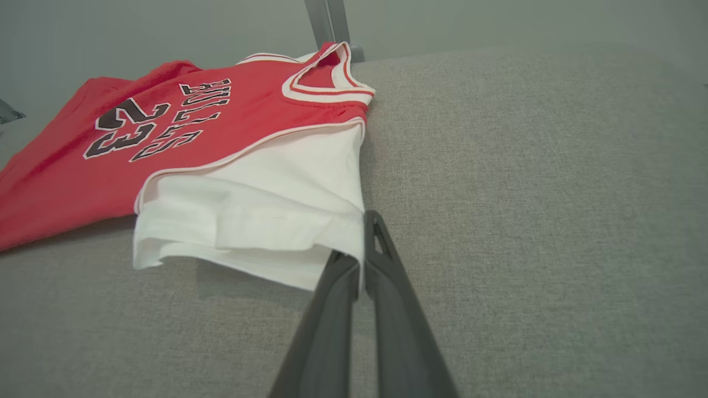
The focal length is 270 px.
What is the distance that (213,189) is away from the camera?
16.1cm

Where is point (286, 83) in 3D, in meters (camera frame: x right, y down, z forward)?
(-0.064, -0.113, 0.266)

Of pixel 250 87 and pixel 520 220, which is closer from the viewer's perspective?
pixel 520 220

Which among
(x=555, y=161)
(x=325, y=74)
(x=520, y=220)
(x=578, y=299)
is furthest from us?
(x=325, y=74)

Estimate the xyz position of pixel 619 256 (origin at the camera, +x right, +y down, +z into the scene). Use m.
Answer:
(0.153, 0.033, 0.150)

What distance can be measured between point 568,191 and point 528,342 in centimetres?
10.4

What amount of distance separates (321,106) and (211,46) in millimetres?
535

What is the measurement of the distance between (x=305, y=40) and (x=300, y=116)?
45.4cm

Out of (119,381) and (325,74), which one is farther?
(325,74)

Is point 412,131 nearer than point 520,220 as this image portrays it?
No

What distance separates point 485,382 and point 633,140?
0.208 metres

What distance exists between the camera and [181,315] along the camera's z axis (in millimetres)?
165

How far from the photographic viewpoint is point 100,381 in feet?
0.499

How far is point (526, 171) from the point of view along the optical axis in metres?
0.190

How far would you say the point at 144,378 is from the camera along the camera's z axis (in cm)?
14.9

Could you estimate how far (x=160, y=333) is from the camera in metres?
0.162

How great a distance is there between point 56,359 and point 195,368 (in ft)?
0.344

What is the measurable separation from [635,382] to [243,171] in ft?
0.784

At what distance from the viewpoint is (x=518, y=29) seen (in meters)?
0.543

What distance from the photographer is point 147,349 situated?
0.158m

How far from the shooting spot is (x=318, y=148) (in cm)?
19.4

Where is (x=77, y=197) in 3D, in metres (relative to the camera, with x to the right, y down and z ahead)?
(-0.222, -0.001, 0.211)

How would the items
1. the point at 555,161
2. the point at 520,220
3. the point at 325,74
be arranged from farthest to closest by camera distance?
1. the point at 325,74
2. the point at 555,161
3. the point at 520,220
